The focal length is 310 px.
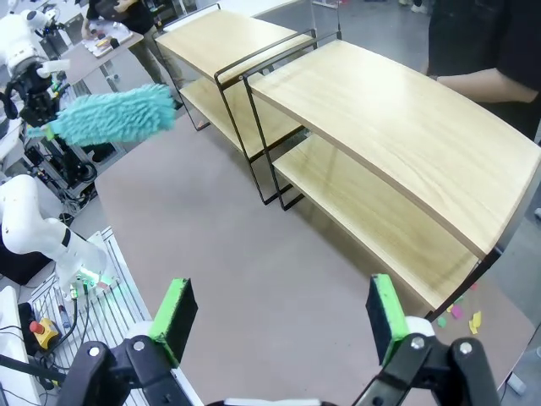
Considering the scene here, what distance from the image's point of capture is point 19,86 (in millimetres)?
475

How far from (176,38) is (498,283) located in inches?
60.99

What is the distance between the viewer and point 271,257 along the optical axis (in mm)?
653

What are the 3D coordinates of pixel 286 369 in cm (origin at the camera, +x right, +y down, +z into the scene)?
(2.8, 29.7, 51.5)

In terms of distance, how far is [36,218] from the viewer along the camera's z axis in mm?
620

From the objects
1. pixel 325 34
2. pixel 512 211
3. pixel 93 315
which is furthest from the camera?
pixel 93 315

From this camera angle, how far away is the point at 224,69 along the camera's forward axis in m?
0.473

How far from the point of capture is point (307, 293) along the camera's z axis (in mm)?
591

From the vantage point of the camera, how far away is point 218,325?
1.934ft

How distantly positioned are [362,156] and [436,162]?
8.5 cm

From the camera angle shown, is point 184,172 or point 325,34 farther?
point 184,172

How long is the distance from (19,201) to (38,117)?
9.06 inches

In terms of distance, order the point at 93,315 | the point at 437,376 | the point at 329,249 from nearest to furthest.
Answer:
the point at 437,376 → the point at 329,249 → the point at 93,315

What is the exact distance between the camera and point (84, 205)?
7.200 ft

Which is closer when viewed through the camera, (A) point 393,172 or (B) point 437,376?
(B) point 437,376

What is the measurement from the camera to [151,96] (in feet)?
1.753

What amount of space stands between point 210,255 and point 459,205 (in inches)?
21.50

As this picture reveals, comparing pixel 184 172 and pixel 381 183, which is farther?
pixel 184 172

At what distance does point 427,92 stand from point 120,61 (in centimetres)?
390.7

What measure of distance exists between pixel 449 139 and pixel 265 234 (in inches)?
18.06

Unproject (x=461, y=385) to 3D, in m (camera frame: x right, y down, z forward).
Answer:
(0.055, 0.051, 0.066)

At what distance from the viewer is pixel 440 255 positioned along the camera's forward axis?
415mm

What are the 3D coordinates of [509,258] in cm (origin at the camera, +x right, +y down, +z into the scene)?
(114.9, 23.7, 114.4)
